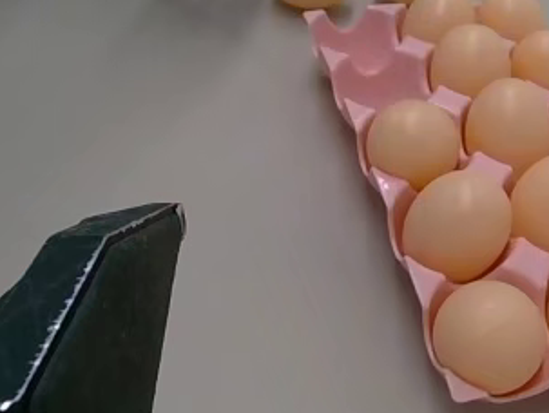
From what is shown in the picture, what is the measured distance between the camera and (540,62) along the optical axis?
34.0 centimetres

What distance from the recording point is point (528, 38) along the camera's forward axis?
35.1 cm

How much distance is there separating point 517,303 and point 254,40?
233 millimetres

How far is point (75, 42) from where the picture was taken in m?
0.398

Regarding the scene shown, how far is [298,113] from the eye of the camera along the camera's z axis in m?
0.371

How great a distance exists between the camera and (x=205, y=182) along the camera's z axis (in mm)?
332

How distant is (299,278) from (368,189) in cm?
6.4

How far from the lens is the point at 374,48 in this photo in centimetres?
38.4

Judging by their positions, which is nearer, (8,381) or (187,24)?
(8,381)

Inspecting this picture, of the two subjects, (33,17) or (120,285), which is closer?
(120,285)

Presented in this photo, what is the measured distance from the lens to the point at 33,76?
37.6 cm

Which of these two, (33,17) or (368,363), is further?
(33,17)

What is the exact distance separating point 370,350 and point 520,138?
113mm

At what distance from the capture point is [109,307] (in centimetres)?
7.4

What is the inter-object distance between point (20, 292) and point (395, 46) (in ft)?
1.094

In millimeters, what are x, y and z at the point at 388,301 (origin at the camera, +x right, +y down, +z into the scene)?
(47, 38, 290)

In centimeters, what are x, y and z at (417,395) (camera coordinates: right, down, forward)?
(5.2, 6.9, 26.0)

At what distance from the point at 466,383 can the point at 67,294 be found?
194 mm

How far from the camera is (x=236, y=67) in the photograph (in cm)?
39.2

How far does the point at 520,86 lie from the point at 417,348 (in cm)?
13.2

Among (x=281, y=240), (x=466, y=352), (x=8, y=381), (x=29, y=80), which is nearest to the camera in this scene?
(x=8, y=381)

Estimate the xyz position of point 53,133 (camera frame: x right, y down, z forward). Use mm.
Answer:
(-102, -35, 347)

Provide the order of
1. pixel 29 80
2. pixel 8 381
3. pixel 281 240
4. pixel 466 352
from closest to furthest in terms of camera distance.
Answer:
pixel 8 381
pixel 466 352
pixel 281 240
pixel 29 80
